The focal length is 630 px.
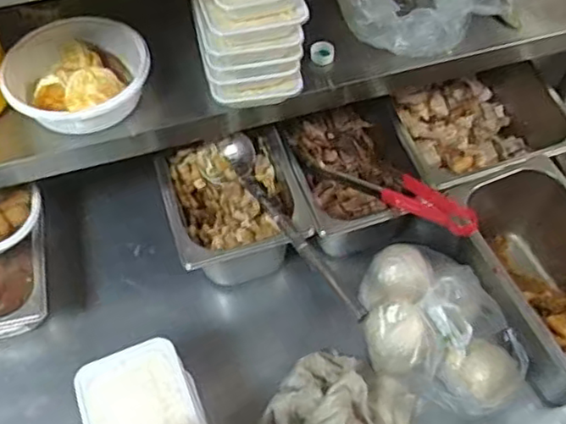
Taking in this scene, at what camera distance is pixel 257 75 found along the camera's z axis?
75.3 cm

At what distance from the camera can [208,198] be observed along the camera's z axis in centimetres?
93.1

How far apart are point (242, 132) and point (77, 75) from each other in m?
0.25

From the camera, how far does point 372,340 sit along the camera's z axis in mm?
803

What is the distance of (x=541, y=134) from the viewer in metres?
0.99

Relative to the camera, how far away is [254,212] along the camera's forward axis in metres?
0.88

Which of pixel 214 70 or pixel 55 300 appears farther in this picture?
pixel 55 300

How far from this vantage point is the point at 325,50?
0.84 meters

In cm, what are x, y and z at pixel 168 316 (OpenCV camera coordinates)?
(-16.5, 15.1, 92.7)

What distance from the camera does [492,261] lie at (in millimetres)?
791

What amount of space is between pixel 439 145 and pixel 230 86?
0.40 metres

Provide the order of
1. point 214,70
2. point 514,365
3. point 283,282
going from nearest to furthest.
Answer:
point 214,70, point 514,365, point 283,282

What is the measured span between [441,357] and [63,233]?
56.1cm

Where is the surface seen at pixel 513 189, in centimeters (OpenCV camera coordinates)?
(35.1, -3.5, 94.6)

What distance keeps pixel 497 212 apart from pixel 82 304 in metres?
0.65

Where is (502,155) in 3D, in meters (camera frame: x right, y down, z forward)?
(0.356, -0.092, 1.009)

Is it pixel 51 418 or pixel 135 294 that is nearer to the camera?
pixel 51 418

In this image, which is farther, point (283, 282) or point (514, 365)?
point (283, 282)

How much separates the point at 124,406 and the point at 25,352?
0.924ft

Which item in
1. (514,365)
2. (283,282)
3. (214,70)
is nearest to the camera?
(214,70)

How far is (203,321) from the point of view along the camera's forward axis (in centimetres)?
93.0

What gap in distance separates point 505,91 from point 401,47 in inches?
11.04

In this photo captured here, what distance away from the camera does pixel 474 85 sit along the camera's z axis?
103.9 centimetres
